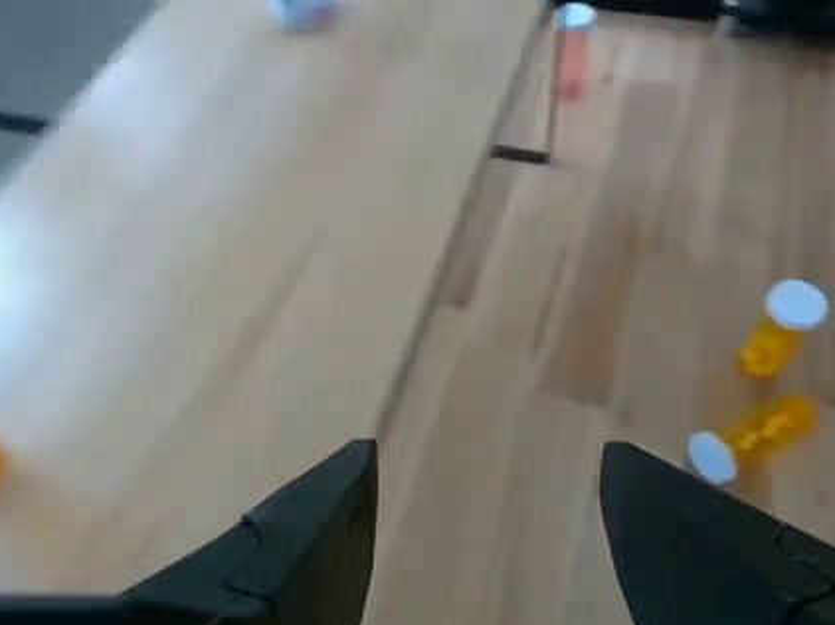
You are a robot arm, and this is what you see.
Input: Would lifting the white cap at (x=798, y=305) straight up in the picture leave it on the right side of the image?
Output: Yes.
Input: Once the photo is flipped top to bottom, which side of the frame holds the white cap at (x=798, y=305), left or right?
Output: Right.
